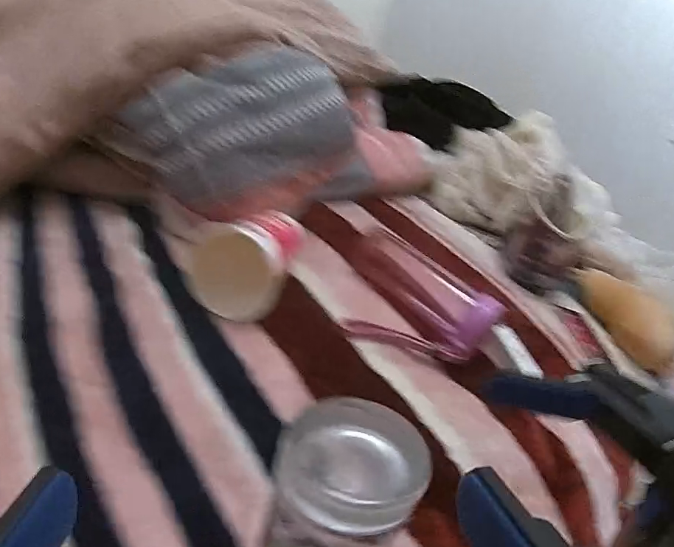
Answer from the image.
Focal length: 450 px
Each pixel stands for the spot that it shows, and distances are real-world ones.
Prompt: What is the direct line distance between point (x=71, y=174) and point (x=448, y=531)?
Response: The distance is about 57.3 centimetres.

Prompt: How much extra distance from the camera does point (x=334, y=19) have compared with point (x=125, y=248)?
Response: Something like 33.8 centimetres.

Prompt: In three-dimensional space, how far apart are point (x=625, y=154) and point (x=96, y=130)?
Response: Close to 224.1 centimetres.

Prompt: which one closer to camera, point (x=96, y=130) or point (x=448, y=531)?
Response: Point (x=448, y=531), by the look of it.

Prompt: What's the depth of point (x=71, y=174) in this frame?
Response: Its depth is about 50.3 centimetres.

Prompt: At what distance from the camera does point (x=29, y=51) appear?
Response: 40.5 centimetres, roughly.

